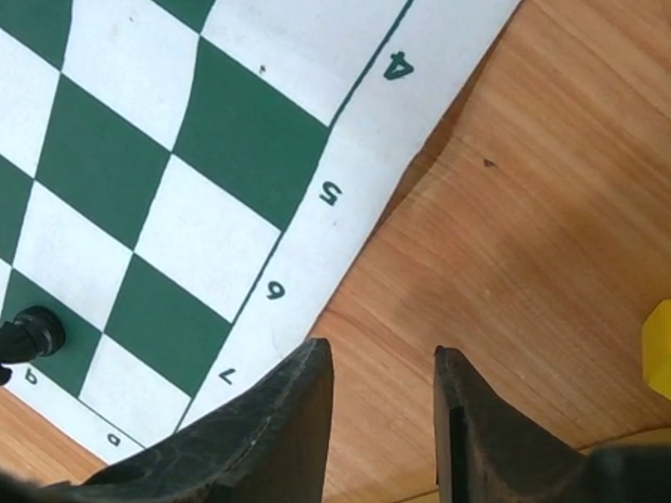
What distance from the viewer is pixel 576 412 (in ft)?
0.52

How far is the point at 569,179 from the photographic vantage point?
0.14 m

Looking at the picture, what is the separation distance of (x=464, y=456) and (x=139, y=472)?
1.61 inches

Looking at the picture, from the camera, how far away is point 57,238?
0.21 meters

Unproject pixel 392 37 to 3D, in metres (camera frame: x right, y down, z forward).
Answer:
(0.013, -0.046, 0.139)

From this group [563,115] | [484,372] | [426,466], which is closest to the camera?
[563,115]

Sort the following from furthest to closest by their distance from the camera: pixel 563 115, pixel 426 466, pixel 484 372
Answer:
pixel 426 466
pixel 484 372
pixel 563 115

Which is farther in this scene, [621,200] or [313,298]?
[313,298]

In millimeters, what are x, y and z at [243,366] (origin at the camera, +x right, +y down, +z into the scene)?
(-27, 35, 197)

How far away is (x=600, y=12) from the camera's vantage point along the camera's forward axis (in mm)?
121

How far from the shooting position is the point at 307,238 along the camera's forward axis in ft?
0.55

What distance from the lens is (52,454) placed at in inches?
10.29

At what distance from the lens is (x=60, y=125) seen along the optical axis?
18.8 centimetres

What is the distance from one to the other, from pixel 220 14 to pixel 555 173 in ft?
0.28

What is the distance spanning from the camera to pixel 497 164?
0.465ft

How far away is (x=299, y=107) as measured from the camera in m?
0.15

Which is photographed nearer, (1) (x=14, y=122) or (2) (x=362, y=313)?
(2) (x=362, y=313)

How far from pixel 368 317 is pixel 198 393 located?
0.231 ft

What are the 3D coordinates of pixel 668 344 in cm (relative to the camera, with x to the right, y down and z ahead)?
(6.7, 1.9, 12.2)

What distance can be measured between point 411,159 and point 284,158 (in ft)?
0.11

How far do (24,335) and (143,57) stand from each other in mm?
104

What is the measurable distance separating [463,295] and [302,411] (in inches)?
2.49

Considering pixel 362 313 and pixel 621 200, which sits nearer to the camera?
pixel 621 200
